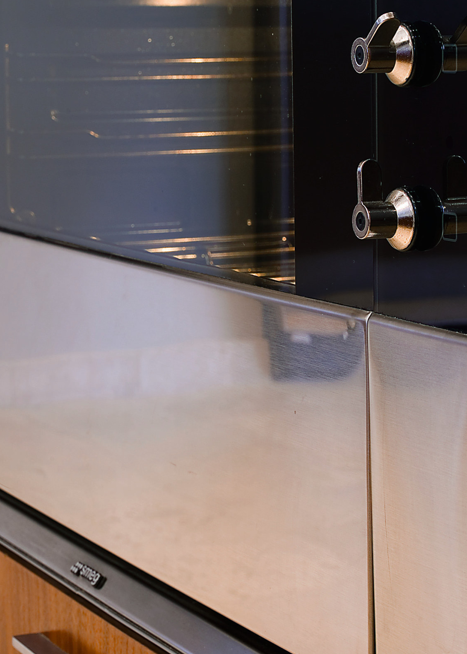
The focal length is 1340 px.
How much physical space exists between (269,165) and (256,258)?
2.3 inches

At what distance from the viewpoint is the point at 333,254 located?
778mm

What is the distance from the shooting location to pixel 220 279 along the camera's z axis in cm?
87

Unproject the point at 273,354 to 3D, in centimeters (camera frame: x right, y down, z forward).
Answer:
(2, 2, 81)

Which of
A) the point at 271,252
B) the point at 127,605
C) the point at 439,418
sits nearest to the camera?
the point at 439,418

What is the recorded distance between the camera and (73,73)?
1025 mm

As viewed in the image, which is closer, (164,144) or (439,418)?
(439,418)

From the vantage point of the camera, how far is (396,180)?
0.73 m

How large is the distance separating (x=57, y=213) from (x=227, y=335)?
27cm

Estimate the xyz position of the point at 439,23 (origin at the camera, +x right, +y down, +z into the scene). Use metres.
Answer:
(0.10, -0.15, 0.68)

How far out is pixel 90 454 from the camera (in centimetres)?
102

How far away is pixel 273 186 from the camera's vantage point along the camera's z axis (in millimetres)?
832

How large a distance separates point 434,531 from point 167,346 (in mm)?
271

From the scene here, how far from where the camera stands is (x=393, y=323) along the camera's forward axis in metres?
0.72

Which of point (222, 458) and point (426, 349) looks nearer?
point (426, 349)

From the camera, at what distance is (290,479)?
812 millimetres

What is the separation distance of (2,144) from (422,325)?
0.54 m

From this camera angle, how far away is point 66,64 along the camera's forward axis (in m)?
1.03

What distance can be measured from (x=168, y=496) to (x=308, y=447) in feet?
0.55

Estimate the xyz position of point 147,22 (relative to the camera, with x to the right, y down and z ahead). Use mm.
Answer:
(-60, -213, 928)

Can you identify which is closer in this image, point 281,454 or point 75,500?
point 281,454

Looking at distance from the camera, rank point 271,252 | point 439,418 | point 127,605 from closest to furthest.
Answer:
point 439,418 < point 271,252 < point 127,605

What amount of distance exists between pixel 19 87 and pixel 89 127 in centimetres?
13
